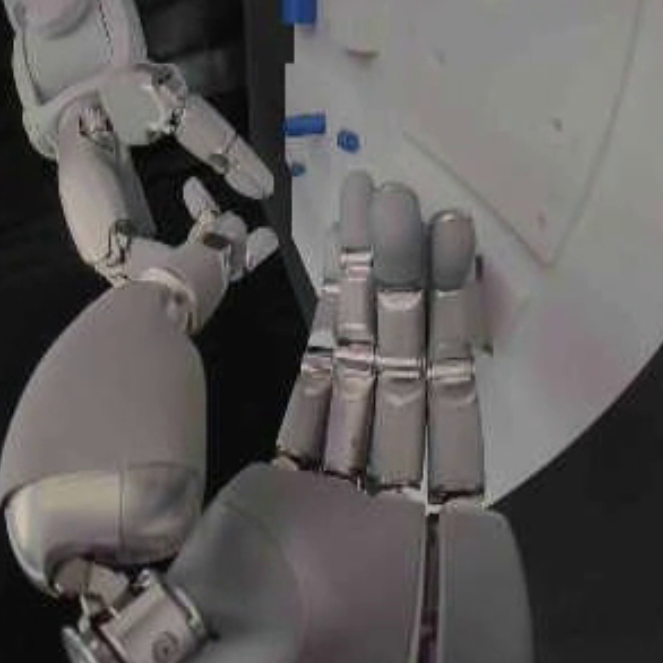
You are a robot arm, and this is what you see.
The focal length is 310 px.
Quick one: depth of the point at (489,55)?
10.5 centimeters
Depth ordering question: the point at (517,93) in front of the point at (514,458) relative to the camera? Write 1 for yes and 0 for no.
1
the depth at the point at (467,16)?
10.7 centimeters
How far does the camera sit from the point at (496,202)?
12.7 centimeters
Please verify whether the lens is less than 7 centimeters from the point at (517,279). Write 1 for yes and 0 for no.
0
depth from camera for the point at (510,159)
11.4 centimeters
